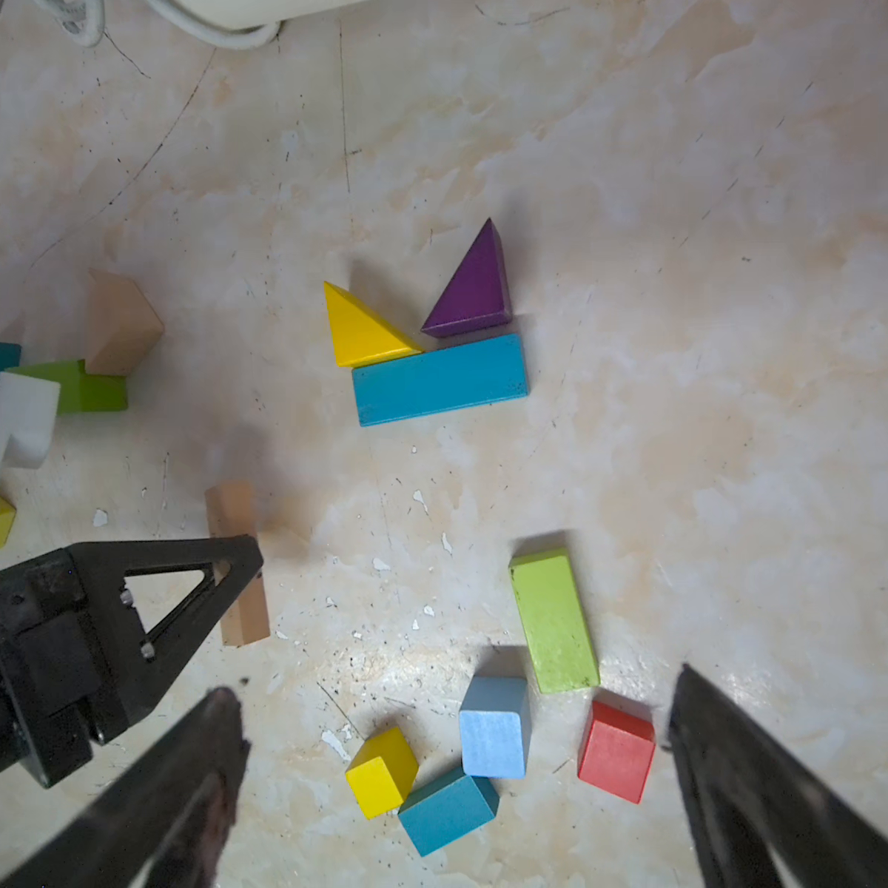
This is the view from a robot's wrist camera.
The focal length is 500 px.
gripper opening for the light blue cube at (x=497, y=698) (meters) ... 0.034
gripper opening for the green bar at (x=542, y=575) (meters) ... 0.030
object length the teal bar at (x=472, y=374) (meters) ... 0.090
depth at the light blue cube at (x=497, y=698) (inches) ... 9.8
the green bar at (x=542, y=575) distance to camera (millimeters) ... 245
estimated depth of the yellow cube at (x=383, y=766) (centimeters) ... 25.9
